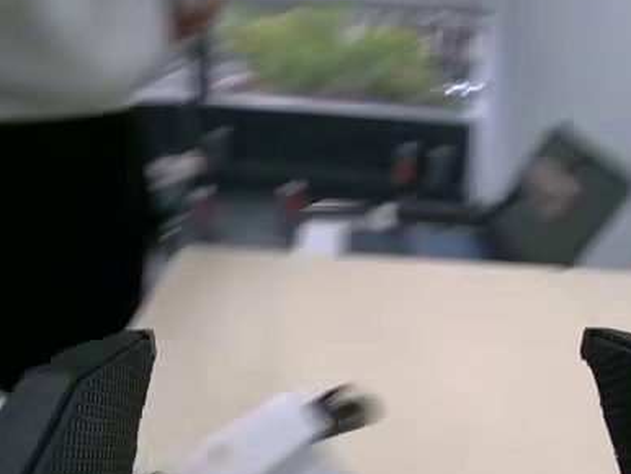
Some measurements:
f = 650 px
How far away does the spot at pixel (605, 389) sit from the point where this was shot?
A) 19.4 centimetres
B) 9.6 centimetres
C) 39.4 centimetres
B

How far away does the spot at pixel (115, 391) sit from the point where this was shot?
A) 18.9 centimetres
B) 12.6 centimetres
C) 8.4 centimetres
C

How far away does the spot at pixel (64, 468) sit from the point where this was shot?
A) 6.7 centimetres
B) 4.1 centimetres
A

